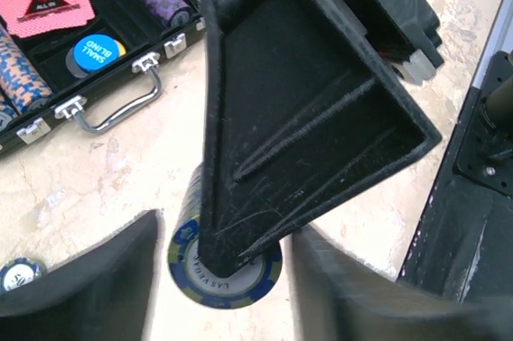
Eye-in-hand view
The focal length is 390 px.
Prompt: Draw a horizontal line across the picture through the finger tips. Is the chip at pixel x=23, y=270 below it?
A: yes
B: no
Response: A: yes

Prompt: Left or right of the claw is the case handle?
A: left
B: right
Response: A: left

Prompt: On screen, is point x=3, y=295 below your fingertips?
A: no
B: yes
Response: B: yes

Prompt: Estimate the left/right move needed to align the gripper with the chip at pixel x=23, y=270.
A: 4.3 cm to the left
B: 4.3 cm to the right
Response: A: 4.3 cm to the left

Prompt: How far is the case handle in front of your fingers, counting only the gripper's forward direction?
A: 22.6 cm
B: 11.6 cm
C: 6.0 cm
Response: A: 22.6 cm

